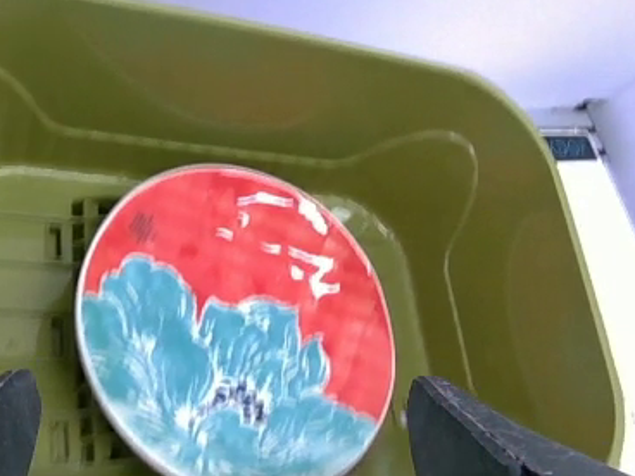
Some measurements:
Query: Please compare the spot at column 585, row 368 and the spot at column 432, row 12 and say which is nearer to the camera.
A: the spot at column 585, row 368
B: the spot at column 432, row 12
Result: A
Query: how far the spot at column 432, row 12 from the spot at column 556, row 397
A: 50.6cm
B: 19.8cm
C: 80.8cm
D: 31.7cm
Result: D
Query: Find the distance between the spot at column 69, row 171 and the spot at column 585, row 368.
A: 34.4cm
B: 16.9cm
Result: A
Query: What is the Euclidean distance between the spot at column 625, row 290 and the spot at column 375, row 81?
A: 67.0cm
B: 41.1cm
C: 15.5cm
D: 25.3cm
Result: B
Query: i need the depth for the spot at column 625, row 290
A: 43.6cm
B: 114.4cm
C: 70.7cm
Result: C
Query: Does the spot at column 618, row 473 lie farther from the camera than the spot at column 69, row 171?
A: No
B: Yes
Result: A
